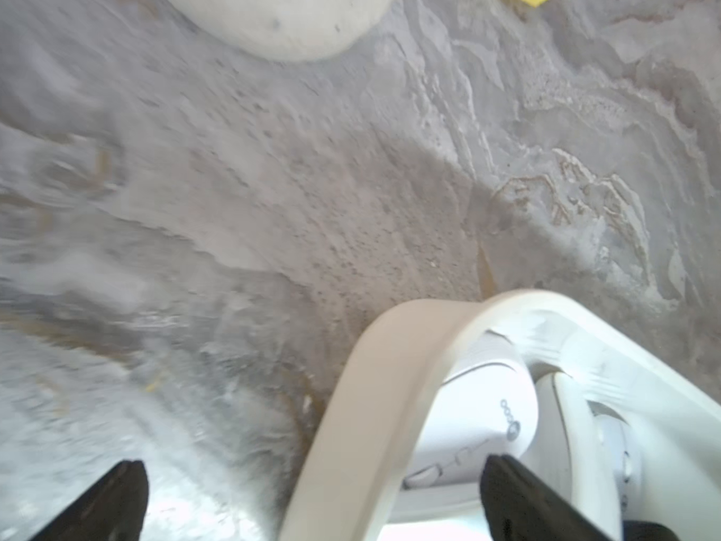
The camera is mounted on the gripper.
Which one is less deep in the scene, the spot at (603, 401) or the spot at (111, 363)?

the spot at (111, 363)

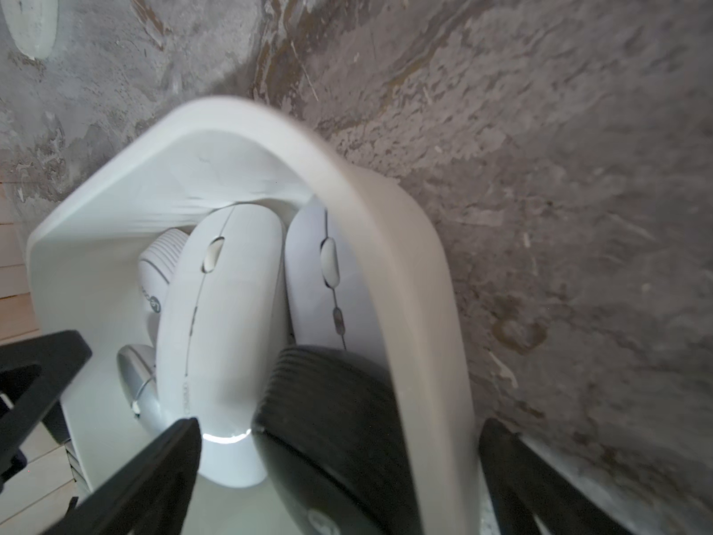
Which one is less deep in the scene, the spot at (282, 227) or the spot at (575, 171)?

the spot at (575, 171)

